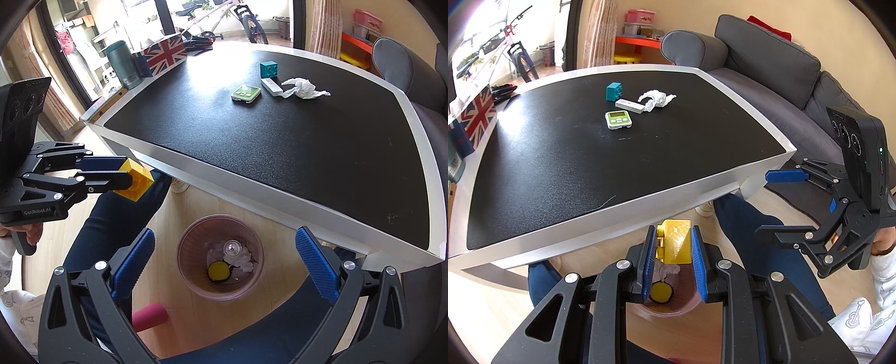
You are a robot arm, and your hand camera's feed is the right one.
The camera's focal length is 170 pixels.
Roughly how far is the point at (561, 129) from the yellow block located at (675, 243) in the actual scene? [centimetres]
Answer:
approximately 25.7 centimeters
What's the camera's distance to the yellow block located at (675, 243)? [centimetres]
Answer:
approximately 11.4 centimeters
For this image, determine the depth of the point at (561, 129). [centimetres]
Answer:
approximately 22.7 centimeters
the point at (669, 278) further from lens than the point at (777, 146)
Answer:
yes
